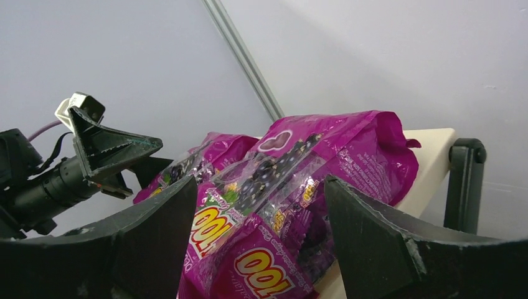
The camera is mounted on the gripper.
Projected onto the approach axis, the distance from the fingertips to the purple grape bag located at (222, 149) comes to 10 centimetres.
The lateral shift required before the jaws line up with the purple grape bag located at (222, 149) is 4 centimetres left.
